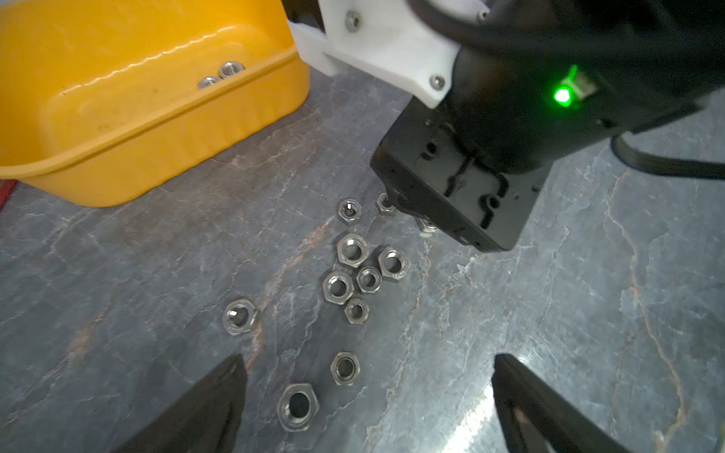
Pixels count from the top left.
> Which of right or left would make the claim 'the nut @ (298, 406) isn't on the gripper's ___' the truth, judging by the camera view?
right
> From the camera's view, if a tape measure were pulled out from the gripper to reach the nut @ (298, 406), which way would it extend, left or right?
left
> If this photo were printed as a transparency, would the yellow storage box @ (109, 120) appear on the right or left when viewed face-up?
left
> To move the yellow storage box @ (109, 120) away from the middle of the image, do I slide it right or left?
left
